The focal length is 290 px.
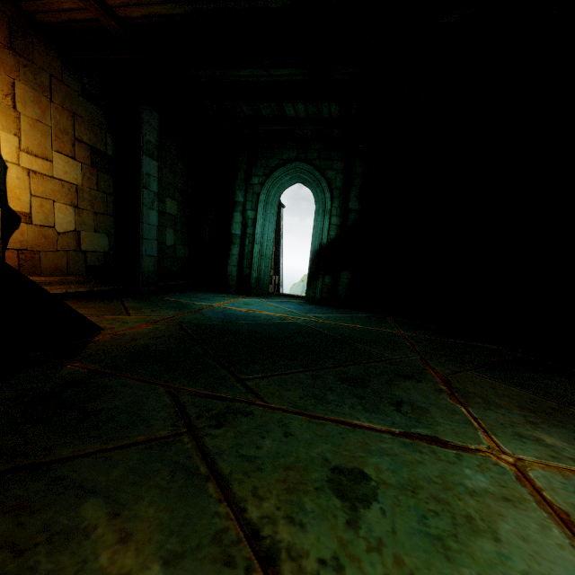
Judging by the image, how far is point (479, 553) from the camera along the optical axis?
50.7 inches

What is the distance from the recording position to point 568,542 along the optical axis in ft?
4.58

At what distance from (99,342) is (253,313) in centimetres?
337

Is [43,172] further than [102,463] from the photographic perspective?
Yes

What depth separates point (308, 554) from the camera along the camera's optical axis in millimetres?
1199

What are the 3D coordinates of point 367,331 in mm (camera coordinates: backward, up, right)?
(-5766, -892, 1595)

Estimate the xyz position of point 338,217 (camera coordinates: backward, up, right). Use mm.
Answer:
(-8859, 2146, 1564)

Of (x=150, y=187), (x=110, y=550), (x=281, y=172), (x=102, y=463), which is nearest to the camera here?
(x=110, y=550)

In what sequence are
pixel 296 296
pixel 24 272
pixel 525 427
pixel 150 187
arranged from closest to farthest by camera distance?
pixel 525 427 → pixel 24 272 → pixel 150 187 → pixel 296 296

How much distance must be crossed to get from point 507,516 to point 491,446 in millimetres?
744

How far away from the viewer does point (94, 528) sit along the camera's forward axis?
1.21 meters

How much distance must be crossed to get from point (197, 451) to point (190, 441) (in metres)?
0.11

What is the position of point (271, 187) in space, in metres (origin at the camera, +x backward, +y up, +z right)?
(-9.26, 3.23, -0.51)

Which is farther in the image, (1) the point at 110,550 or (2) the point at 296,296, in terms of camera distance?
(2) the point at 296,296

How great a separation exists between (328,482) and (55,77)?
797 centimetres

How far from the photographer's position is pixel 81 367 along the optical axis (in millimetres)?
2744

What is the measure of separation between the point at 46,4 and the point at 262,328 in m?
6.54

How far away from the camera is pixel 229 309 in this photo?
660cm

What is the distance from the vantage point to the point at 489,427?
8.00 ft

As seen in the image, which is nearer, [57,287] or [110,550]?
[110,550]

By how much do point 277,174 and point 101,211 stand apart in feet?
16.6

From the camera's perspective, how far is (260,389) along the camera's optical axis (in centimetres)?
269

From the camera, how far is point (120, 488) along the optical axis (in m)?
1.43
